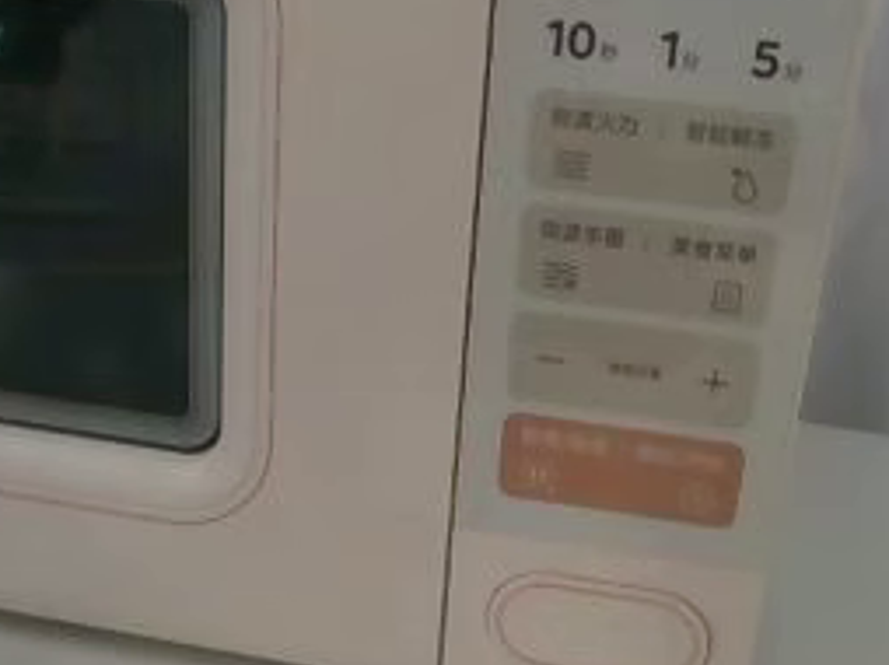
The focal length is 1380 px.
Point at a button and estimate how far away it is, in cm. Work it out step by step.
Location: (572, 624)
Opposite edges: (488, 609), (708, 649)
Apparent size = √((708 - 488)² + (649 - 609)²) = 224 px
Real size ≈ 5.8 cm
Depth = focal length × real size / apparent size = 1380 × 5.8 / 224 = 35.7 cm
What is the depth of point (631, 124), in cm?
30.9
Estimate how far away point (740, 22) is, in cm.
29.6
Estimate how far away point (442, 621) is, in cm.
36.7
